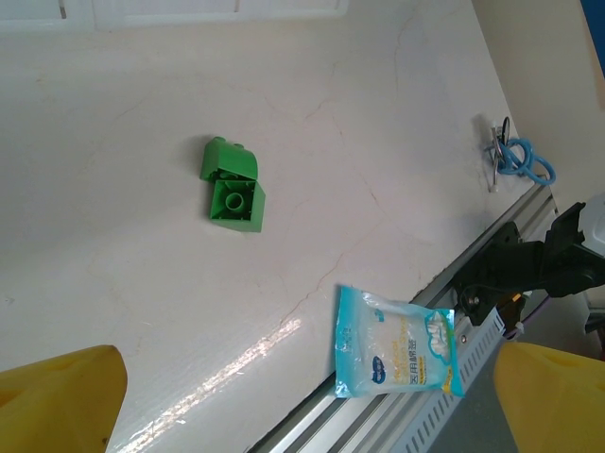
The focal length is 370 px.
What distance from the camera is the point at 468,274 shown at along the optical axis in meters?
0.465

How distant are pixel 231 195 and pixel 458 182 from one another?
0.357m

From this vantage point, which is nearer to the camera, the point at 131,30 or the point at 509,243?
the point at 131,30

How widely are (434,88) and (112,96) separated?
0.418 meters

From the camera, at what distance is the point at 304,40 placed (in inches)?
14.48

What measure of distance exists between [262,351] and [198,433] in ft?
0.225

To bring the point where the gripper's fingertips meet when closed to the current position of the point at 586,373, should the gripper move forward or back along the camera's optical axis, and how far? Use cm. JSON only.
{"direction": "back", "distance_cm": 2.2}

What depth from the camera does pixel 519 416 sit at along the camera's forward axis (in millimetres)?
84

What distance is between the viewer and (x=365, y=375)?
0.327 metres

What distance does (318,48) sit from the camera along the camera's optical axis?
1.237 feet

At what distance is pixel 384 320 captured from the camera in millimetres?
359

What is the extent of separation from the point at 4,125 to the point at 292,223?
20.3 cm

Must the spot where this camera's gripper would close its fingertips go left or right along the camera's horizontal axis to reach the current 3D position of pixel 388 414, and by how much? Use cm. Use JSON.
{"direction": "right", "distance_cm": 8.0}

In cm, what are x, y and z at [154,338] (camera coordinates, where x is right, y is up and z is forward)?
(-9.6, -7.2, 23.8)

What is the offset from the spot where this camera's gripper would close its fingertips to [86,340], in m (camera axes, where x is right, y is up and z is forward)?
(-0.128, -0.032, 0.122)

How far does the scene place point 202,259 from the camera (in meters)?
0.267

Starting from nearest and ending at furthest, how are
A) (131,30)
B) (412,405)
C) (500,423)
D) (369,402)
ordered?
(131,30) < (369,402) < (412,405) < (500,423)

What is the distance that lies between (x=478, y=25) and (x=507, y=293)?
461 mm

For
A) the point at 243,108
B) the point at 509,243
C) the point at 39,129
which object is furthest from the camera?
the point at 509,243

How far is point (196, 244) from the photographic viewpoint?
0.872 feet

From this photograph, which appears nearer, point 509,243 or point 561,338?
point 509,243

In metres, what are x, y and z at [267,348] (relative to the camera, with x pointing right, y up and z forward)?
(-0.028, -0.095, 0.287)

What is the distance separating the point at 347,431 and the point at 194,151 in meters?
0.268

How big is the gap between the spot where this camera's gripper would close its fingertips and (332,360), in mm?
245

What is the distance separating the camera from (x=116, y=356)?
92 mm

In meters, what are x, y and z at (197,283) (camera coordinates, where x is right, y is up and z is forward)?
(-0.075, -0.041, 0.262)

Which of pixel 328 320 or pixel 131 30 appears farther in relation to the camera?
pixel 328 320
